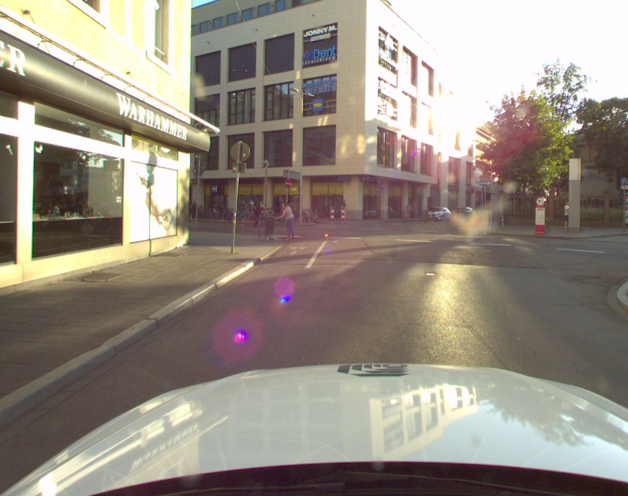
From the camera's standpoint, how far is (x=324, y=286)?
8036mm

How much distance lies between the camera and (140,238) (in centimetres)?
1138

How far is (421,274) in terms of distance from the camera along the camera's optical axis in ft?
29.9

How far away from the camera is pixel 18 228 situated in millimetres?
7338

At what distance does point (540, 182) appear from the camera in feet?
94.3

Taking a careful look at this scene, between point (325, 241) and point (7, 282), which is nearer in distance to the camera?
point (7, 282)

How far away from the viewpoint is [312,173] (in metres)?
37.6

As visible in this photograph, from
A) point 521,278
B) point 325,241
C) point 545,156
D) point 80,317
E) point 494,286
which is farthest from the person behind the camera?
point 545,156

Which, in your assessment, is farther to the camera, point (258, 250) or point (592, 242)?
point (592, 242)

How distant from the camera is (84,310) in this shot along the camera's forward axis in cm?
641

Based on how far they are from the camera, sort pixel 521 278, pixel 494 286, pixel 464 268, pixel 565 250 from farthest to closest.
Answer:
pixel 565 250 → pixel 464 268 → pixel 521 278 → pixel 494 286

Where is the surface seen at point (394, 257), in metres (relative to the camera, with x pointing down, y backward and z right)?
(0.25, -11.93, 2.31)

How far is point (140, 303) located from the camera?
6.87m

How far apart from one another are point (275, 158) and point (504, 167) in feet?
149

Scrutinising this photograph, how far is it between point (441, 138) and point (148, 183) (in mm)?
47148

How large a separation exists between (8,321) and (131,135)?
605 cm

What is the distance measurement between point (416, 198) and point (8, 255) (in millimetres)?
43149

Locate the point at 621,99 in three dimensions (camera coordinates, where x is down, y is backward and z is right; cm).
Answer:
(-2106, -5554, 4484)

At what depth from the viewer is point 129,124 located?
9573 millimetres

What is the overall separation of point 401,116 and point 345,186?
364 inches

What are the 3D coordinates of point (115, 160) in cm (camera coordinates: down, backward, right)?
(-202, -1035, -447)

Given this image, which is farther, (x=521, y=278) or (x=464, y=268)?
(x=464, y=268)

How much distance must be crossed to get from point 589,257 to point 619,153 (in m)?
58.3
